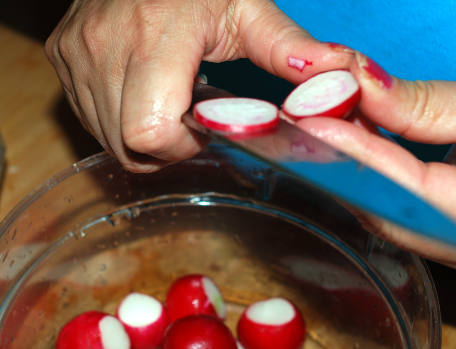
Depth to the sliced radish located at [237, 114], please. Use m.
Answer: 0.248 m.
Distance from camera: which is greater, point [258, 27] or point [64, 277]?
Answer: Point [64, 277].
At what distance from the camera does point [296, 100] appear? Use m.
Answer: 0.265 m.
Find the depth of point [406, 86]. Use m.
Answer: 0.266 m.
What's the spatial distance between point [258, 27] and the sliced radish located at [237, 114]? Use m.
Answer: 0.064 m.
